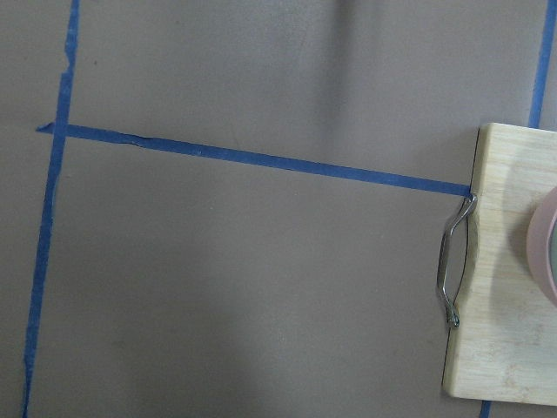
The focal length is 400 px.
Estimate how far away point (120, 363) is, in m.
0.34
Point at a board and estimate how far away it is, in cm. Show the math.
Location: (501, 350)
Opposite edges: (499, 399), (521, 127)
Size in the image = sqrt((521 - 499)^2 + (399 - 127)^2) = 273 px
Physical size ≈ 23.7 cm
Distance from the camera = focal length * physical size / size in the image = 400 * 23.7 / 273 = 34.7 cm
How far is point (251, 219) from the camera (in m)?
0.34
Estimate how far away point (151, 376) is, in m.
0.34
